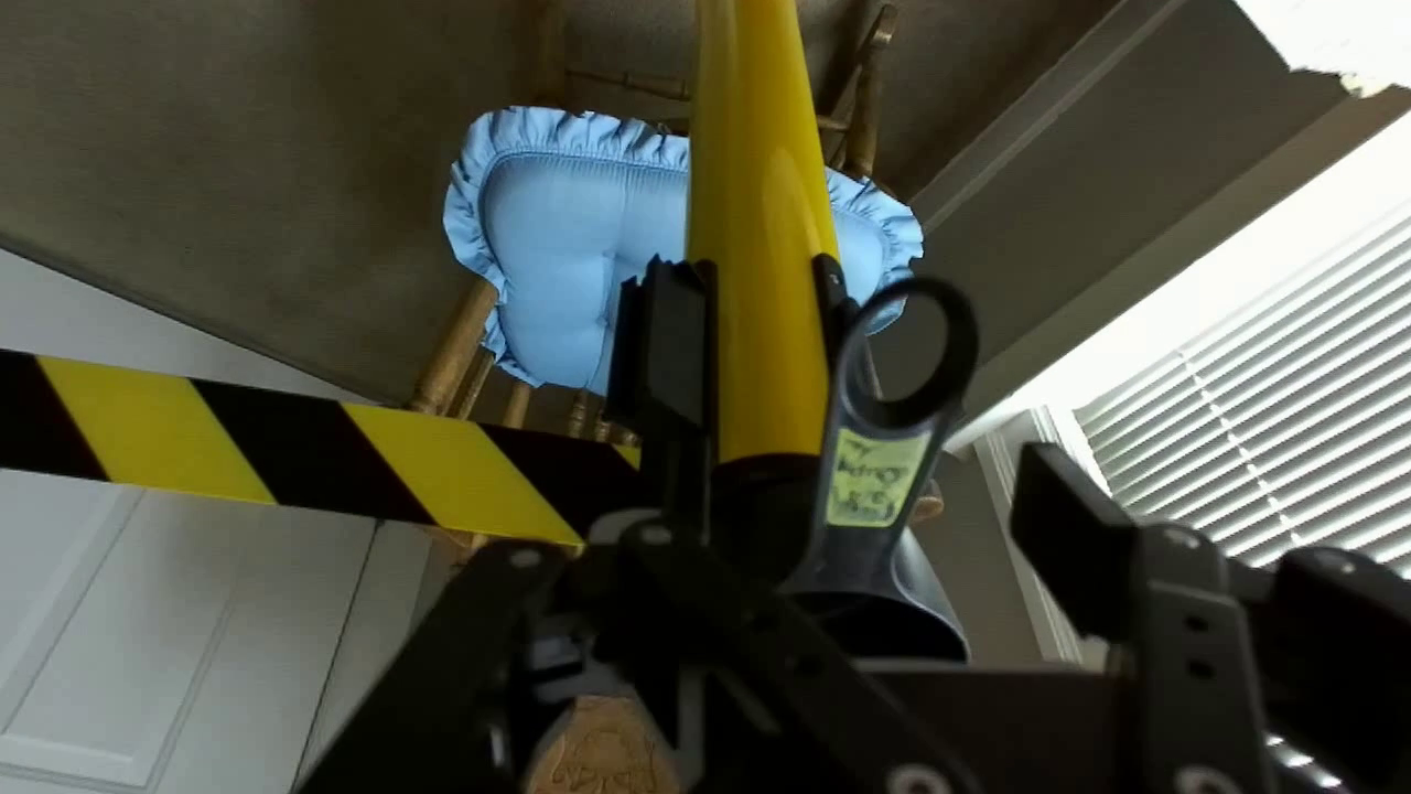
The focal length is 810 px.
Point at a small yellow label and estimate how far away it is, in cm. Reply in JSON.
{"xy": [879, 461], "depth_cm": 15.4}
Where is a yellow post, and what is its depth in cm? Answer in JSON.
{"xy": [762, 216], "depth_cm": 29.7}
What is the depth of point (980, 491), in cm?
97.2
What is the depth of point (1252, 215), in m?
0.79
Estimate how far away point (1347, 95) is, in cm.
77.3
